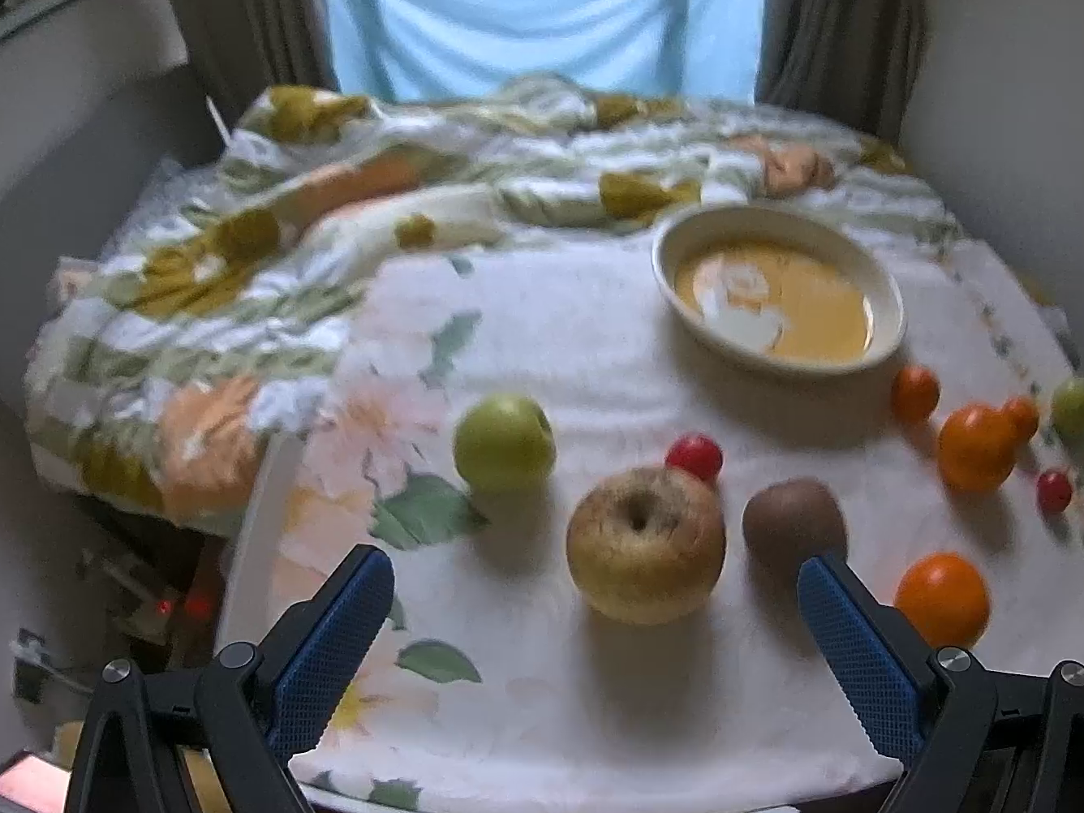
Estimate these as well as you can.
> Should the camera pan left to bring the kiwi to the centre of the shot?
no
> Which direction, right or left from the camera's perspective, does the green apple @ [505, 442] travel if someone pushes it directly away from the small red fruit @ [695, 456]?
left
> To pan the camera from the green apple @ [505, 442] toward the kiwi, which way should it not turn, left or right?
left
